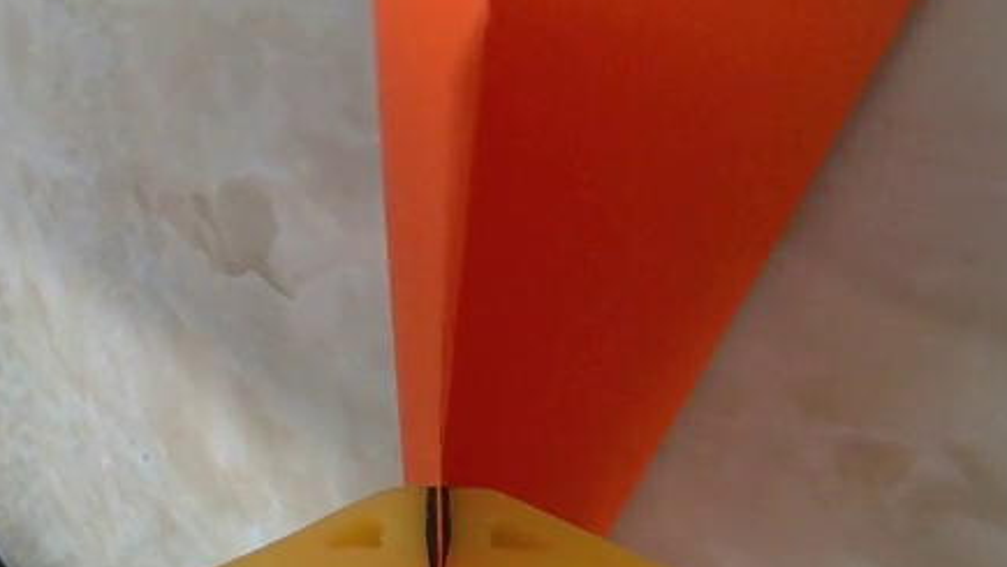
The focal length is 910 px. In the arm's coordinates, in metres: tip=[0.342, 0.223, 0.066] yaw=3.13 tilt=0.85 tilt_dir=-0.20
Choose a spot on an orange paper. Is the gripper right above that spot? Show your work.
Orange paper: pixel (621, 188)
Where the gripper would land: (731, 364)
Offset right in the picture ≈ -0.008 m
Offset up in the picture ≈ 0.028 m
Picture right, in the arm's axes = (cos(yaw), sin(yaw)) = (cos(3.13), sin(3.13)) = (-1.000, 0.012)
Picture up, in the arm's axes = (-sin(yaw), cos(yaw)) = (-0.012, -1.000)
Move = offset right * picture right + offset up * picture up = -0.008 * (-1.000, 0.012) + 0.028 * (-0.012, -1.000) = (0.008, -0.028) m
Target = tip + move = (0.342, 0.223) + (0.008, -0.028) = (0.350, 0.195) m
Distance to move = sqrt(0.008^2 + (-0.028)^2) = 0.029 m
Lined up (within 0.02 m)? 0.029 >= 0.02, so no
